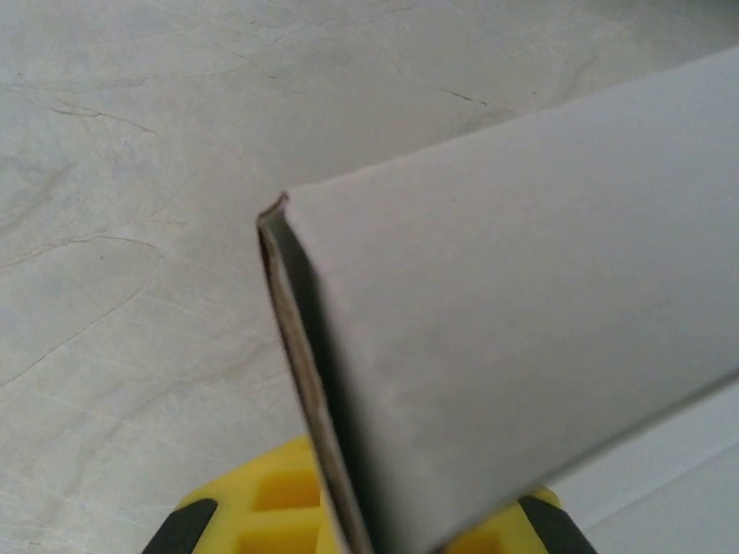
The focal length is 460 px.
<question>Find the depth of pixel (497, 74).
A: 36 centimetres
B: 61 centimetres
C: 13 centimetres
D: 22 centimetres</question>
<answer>D</answer>
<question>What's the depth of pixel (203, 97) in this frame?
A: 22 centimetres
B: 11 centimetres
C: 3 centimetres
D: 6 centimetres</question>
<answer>A</answer>
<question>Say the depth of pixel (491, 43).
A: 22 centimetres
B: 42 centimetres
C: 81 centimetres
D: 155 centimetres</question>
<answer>A</answer>
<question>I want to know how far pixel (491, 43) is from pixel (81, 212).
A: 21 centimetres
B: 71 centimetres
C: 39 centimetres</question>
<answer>A</answer>
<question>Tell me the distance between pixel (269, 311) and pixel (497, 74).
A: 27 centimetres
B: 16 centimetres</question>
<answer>B</answer>
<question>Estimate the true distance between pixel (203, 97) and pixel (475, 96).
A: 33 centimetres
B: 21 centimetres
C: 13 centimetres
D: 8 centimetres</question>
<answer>C</answer>
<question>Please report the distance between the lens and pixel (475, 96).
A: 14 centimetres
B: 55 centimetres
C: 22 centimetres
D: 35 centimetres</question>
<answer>C</answer>
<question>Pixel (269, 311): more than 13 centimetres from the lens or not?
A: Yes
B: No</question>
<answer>A</answer>
